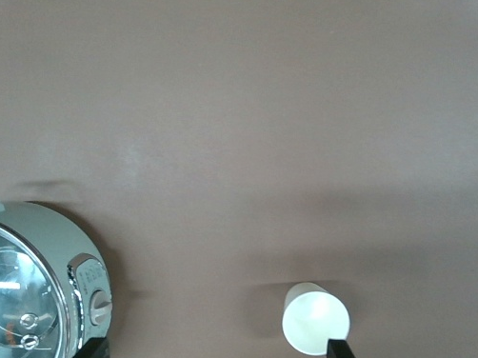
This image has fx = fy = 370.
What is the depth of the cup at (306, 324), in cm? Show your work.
Physical size: about 7.6 cm
Edges: (289, 342), (335, 296)
Size in the image = sqrt((335 - 289)^2 + (342 - 296)^2) = 65 px
Distance = focal length * physical size / size in the image = 370 * 7.6 / 65 = 43.3 cm
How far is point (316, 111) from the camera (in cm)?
48.8
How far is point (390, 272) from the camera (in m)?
0.506
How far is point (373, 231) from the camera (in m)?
0.501
